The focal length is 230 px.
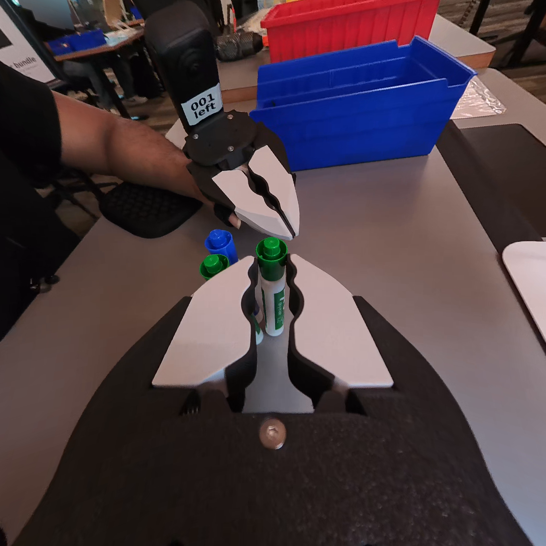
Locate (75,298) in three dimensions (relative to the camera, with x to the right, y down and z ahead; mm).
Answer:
(-253, 32, 294)

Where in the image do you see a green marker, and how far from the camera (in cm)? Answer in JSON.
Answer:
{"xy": [273, 295], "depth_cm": 16.2}

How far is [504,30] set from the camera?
273.4cm

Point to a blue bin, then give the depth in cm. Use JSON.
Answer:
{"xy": [369, 118], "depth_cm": 31.3}

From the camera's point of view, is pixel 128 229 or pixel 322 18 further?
pixel 322 18

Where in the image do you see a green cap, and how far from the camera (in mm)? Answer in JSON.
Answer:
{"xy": [212, 266], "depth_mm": 130}

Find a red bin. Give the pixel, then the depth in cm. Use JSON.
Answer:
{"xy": [348, 26], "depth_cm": 54.8}

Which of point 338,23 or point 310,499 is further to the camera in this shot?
point 338,23

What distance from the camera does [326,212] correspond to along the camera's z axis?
320 millimetres

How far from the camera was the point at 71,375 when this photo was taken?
233 mm

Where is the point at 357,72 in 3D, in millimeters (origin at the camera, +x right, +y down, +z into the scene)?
(157, -374, 427)

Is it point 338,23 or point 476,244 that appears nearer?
point 476,244

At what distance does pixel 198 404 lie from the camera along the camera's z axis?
0.209ft

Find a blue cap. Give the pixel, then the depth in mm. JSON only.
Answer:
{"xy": [220, 244], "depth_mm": 146}

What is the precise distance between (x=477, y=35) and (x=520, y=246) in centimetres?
446.0

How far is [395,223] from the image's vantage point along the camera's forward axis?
0.947ft

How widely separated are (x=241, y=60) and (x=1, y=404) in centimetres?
101.5

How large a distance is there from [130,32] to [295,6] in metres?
3.44

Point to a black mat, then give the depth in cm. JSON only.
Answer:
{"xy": [144, 209], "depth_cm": 35.4}

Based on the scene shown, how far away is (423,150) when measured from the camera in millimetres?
354

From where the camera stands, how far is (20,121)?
313mm

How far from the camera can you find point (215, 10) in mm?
3117

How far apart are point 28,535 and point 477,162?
49.6 cm
